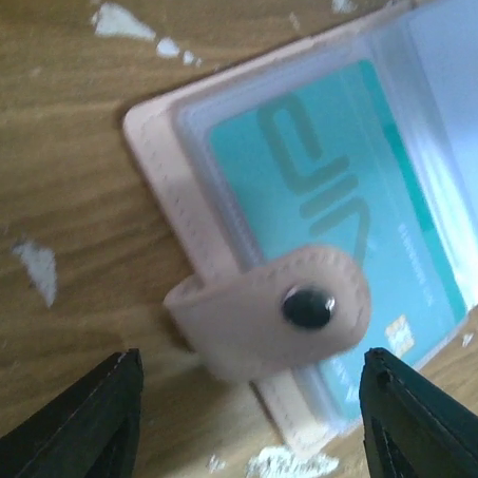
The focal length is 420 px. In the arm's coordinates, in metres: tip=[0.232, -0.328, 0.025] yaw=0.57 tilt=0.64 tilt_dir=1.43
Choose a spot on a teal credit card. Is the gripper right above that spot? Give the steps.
Teal credit card: pixel (313, 161)
Where the gripper would land: (250, 377)
Offset right in the picture ~ 0.020 m
Offset up in the picture ~ 0.051 m
Picture right, in the arm's axes = (cos(yaw), sin(yaw)) = (cos(0.57), sin(0.57)) = (0.842, 0.540)
Picture up, in the arm's axes = (-sin(yaw), cos(yaw)) = (-0.540, 0.842)
Move = offset right * picture right + offset up * picture up = 0.020 * (0.842, 0.540) + 0.051 * (-0.540, 0.842) = (-0.011, 0.054) m
Goal = tip + move = (0.232, -0.328) + (-0.011, 0.054) = (0.221, -0.274) m
Length of the move = sqrt((-0.011)**2 + 0.054**2) = 0.055 m
Lined up (within 0.02 m)? 0.055 >= 0.02, so no
